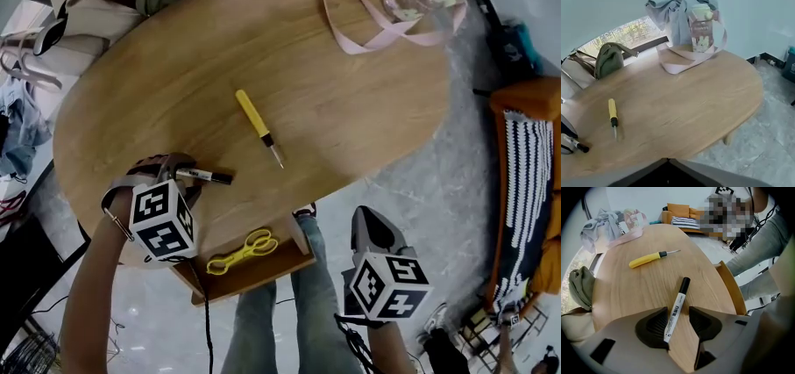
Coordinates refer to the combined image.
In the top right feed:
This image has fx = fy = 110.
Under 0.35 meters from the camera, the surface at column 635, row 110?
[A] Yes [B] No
[A]
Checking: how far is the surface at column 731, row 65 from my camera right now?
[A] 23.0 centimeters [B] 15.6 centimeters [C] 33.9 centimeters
[C]
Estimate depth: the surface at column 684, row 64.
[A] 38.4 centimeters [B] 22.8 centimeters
[A]
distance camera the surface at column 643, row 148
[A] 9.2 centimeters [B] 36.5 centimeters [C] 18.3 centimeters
[C]
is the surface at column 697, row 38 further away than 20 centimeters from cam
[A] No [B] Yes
[B]
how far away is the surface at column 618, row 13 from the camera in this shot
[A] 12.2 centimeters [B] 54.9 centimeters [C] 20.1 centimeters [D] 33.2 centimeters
[B]
